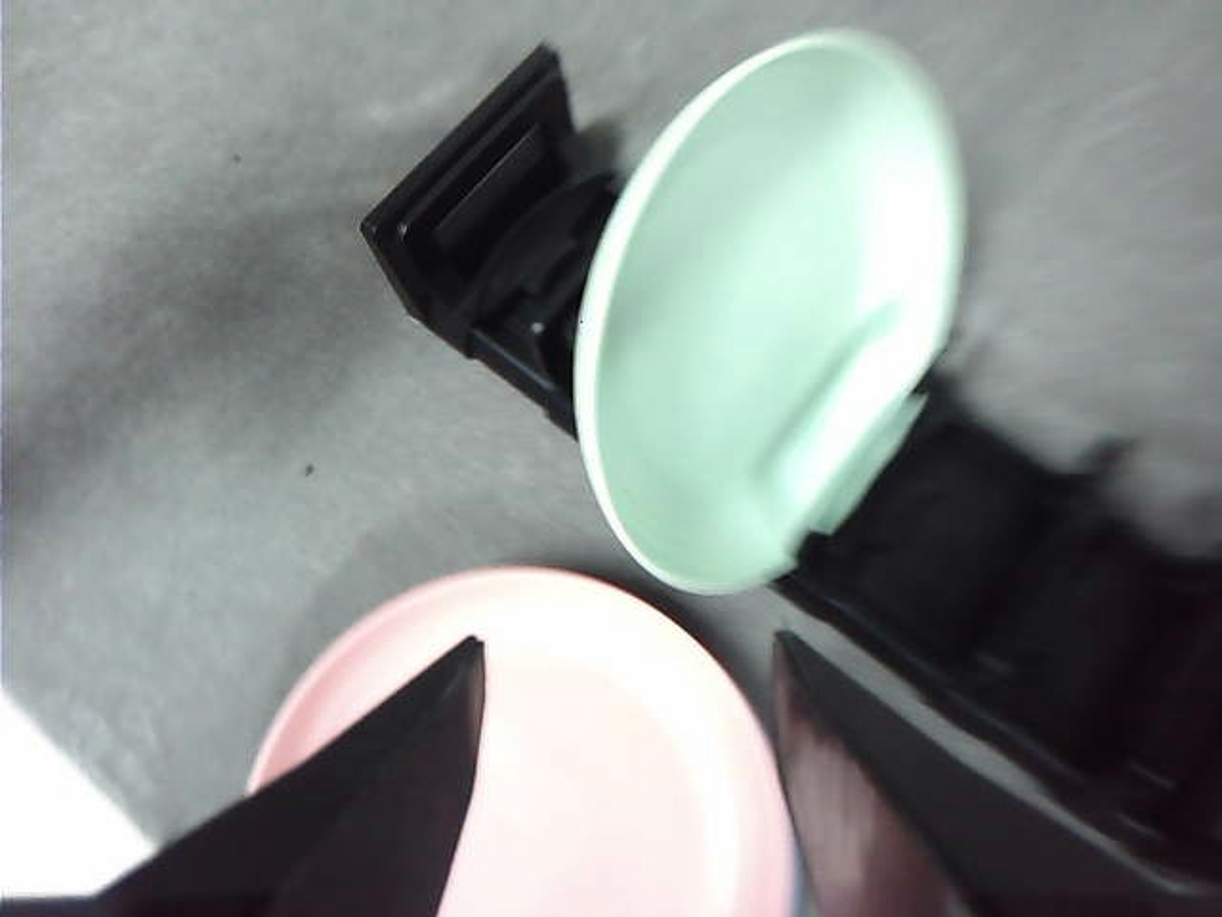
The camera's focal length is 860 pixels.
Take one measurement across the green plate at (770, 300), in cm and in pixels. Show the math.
True size ≈ 19.0 cm
Edges: (661, 578), (871, 38)
Size in pixels = √((871 - 661)² + (578 - 38)²) = 579 px
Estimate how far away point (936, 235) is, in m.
0.351
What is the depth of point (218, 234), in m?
0.440
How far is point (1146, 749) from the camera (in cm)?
32.4
